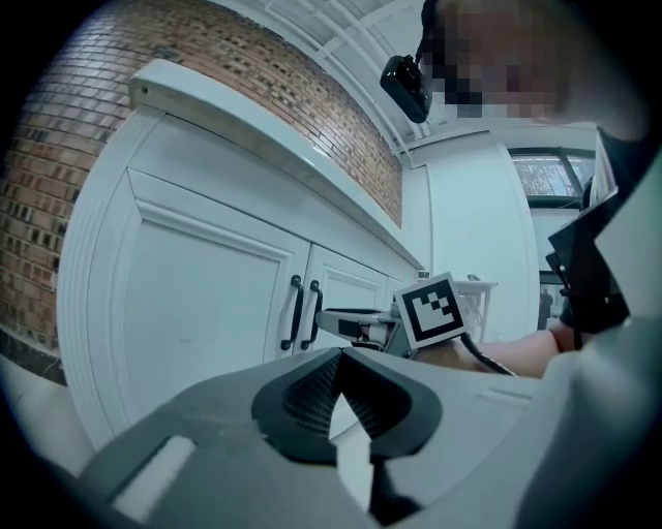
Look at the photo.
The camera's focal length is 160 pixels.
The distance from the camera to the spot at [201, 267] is 0.155 m.
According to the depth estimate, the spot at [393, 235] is 0.403 m from the camera.
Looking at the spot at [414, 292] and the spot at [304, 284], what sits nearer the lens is the spot at [414, 292].
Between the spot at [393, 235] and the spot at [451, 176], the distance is 1.844 m.
